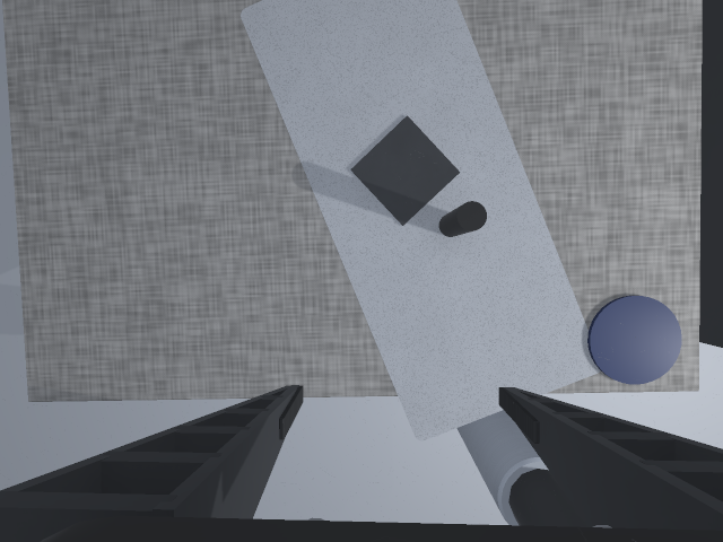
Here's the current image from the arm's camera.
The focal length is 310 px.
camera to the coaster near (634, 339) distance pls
~33.9 cm

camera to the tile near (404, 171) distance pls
~34.1 cm

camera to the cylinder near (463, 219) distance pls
~27.3 cm

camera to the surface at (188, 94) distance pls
~34.7 cm

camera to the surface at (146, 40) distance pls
~34.6 cm

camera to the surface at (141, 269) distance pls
~35.5 cm

